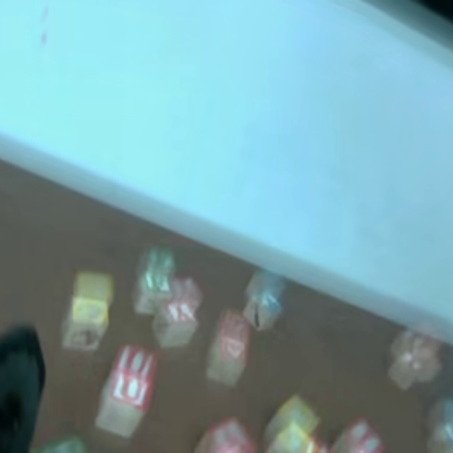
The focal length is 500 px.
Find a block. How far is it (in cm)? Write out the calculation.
Position in the image: (127, 391)
Opposite edges: (105, 383), (150, 398)
Size in pixels = √((150 - 105)² + (398 - 383)²) = 47 px
Real size ≈ 3.5 cm
Depth = focal length × real size / size in pixels = 500 × 3.5 / 47 = 37.2 cm
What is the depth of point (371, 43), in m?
0.59
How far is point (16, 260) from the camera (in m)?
0.48
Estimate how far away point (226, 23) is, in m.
0.57
